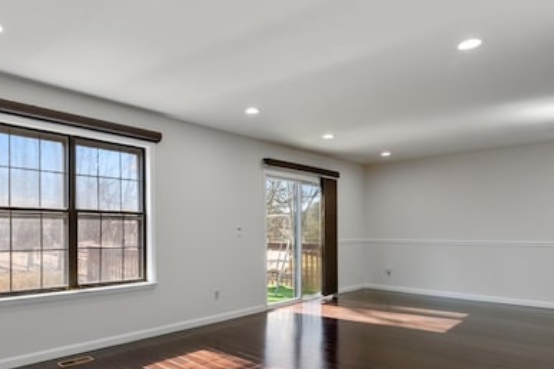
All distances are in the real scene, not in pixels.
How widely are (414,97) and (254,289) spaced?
3.05 metres

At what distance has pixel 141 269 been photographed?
415 centimetres

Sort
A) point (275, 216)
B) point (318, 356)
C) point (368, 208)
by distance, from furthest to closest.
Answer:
point (368, 208) → point (275, 216) → point (318, 356)

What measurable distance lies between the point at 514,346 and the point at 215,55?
3.94 meters

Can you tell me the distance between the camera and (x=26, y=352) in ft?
10.0

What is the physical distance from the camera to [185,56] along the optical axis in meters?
3.03

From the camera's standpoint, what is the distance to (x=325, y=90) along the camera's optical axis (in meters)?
3.94

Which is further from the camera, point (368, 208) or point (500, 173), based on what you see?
point (368, 208)

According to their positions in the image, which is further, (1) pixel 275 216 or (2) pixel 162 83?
(1) pixel 275 216

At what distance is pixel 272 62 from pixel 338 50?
49 centimetres

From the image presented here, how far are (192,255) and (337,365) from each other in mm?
2076

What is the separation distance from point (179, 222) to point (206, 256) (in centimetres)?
60

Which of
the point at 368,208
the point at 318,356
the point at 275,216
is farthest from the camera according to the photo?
the point at 368,208

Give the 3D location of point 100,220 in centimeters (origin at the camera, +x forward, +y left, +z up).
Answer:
(382, 179, -37)

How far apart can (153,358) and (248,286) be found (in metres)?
2.10

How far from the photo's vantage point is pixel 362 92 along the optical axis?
404cm

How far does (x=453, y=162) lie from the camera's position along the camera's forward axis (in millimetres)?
7301

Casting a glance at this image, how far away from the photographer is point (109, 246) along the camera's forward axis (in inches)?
153

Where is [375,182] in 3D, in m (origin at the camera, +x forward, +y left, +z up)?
(8.14, -1.82, 0.00)

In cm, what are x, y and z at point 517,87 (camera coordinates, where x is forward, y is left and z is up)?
(411, -212, 84)

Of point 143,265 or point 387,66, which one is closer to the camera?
point 387,66

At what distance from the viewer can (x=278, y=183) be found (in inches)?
254

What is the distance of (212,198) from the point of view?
4975 millimetres
